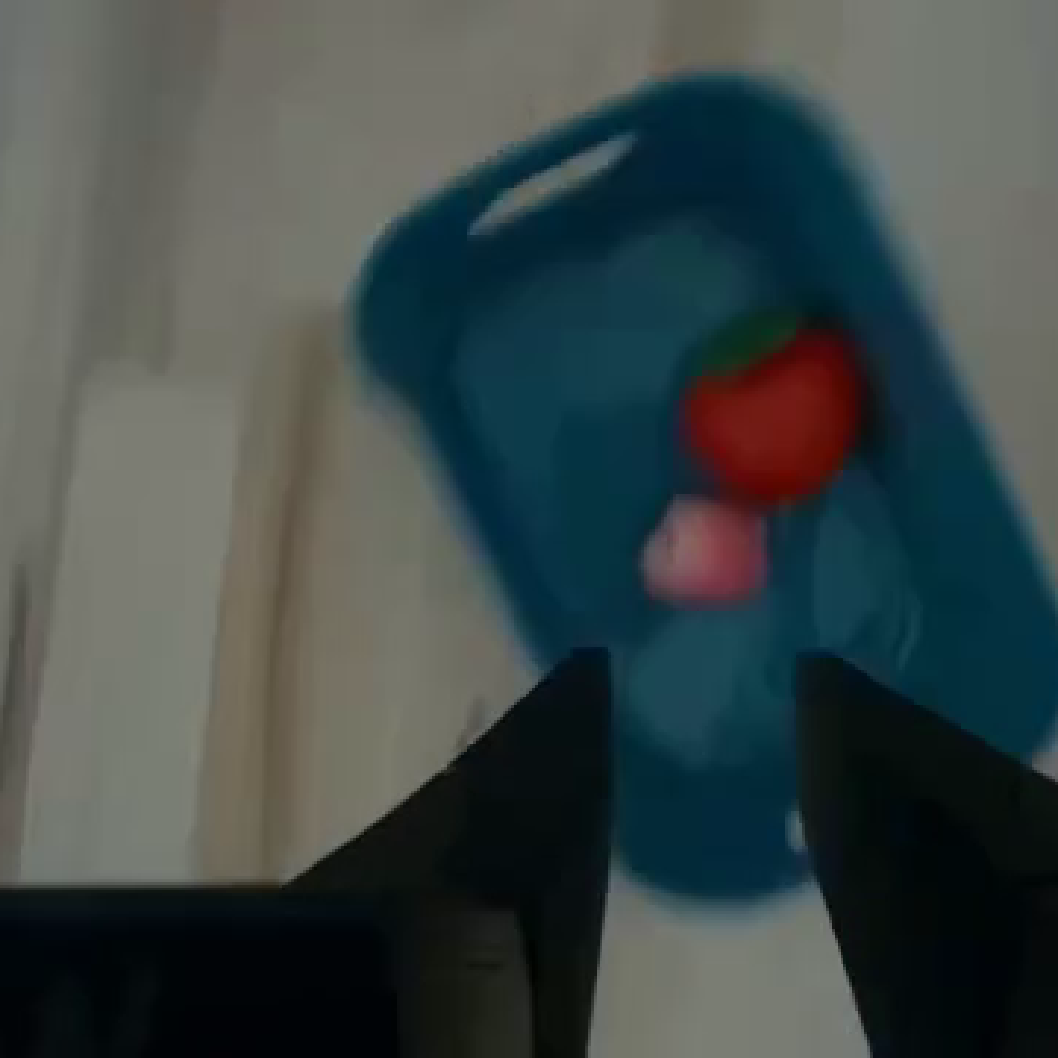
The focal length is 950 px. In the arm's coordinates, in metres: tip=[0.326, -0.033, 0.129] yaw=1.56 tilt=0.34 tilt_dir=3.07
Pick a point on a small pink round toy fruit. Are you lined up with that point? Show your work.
Small pink round toy fruit: pixel (703, 556)
Spot straight below the gripper: (646, 609)
Error right in the picture ≈ 0.012 m
Error up in the picture ≈ 0.014 m
Picture right, in the arm's axes = (cos(yaw), sin(yaw)) = (cos(1.56), sin(1.56)) = (0.011, 1.000)
Picture up, in the arm's axes = (-sin(yaw), cos(yaw)) = (-1.000, 0.011)
Move = error right × picture right + error up × picture up = 0.012 × (0.011, 1.000) + 0.014 × (-1.000, 0.011) = (-0.014, 0.012) m
New position = tip + move = (0.326, -0.033) + (-0.014, 0.012) = (0.312, -0.021) m
Distance to move = √((-0.014)² + 0.012²) = 0.018 m
Lined up (within 0.02 m)? 0.018 < 0.02, so yes
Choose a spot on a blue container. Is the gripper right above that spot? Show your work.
Blue container: pixel (539, 312)
Spot straight below the gripper: (646, 609)
Error right in the picture ≈ -0.028 m
Error up in the picture ≈ 0.074 m
Picture right, in the arm's axes = (cos(yaw), sin(yaw)) = (cos(1.56), sin(1.56)) = (0.011, 1.000)
Picture up, in the arm's axes = (-sin(yaw), cos(yaw)) = (-1.000, 0.011)
Move = error right × picture right + error up × picture up = -0.028 × (0.011, 1.000) + 0.074 × (-1.000, 0.011) = (-0.074, -0.027) m
New position = tip + move = (0.326, -0.033) + (-0.074, -0.027) = (0.252, -0.060) m
Distance to move = √((-0.074)² + (-0.027)²) = 0.079 m
Lined up (within 0.02 m)? 0.079 ≥ 0.02, so no
